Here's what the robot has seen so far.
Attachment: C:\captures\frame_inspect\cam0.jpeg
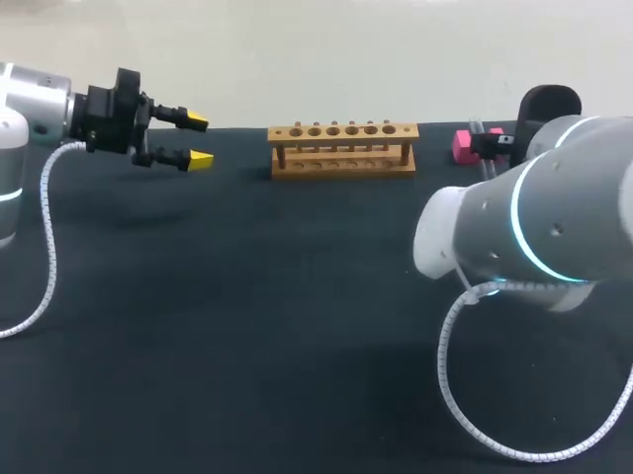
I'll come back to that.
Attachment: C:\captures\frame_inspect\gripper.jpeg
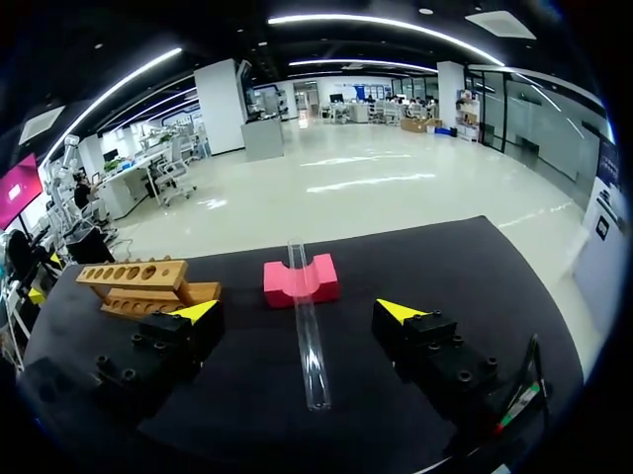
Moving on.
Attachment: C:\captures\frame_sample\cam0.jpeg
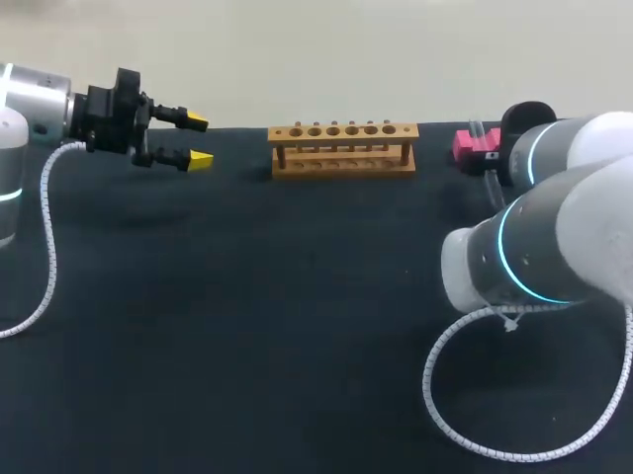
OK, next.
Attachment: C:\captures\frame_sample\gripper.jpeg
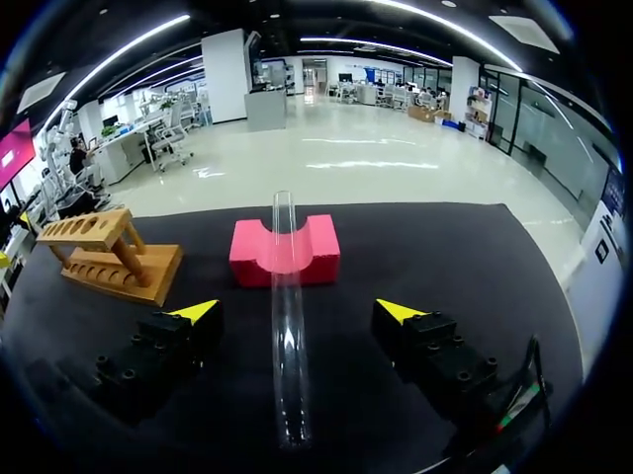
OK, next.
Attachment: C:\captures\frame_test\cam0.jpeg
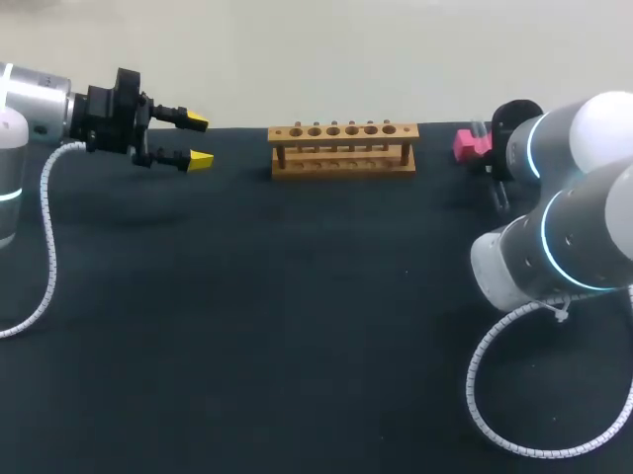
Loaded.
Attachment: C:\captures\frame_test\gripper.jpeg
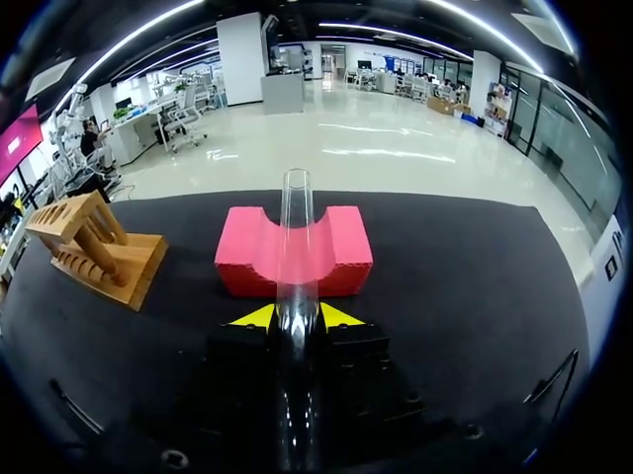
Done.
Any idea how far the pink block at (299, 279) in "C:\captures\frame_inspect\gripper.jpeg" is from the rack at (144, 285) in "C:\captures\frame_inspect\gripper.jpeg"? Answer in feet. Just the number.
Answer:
0.6
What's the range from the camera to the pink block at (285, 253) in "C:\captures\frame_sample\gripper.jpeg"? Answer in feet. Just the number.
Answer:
0.5
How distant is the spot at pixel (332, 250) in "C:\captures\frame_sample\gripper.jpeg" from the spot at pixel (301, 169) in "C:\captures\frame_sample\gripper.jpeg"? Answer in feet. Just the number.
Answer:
7.0
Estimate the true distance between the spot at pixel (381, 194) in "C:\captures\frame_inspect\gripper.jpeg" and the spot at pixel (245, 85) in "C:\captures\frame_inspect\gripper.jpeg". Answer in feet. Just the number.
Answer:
14.6
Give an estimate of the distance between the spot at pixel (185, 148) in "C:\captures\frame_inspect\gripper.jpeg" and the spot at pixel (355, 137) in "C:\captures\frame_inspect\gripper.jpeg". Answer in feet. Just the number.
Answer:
13.2
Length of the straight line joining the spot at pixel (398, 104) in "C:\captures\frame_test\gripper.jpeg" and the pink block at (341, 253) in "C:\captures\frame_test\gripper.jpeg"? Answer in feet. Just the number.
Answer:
17.5
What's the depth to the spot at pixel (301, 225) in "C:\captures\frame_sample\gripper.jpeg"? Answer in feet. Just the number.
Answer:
0.7
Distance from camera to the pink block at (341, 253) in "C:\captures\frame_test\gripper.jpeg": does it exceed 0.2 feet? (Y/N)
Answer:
Y.
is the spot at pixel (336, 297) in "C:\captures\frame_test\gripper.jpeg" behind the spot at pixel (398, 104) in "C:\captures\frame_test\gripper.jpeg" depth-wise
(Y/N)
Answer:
N.
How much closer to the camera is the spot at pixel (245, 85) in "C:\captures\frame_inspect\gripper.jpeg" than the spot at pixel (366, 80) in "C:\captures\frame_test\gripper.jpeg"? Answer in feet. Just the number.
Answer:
2.2
